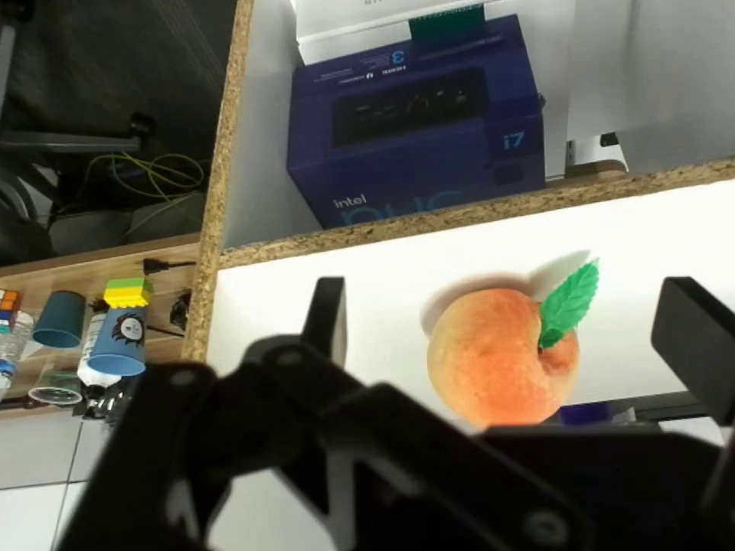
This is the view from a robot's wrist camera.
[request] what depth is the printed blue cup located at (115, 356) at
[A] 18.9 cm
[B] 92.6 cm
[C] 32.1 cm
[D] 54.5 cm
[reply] B
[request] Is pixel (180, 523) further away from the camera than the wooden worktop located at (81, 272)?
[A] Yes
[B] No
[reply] B
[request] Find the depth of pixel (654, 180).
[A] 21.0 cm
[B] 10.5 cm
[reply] A
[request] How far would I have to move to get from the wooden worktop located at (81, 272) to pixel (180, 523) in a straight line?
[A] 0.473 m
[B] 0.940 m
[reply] B
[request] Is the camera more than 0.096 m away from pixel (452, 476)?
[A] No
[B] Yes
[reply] A
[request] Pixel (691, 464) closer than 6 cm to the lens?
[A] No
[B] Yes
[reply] A
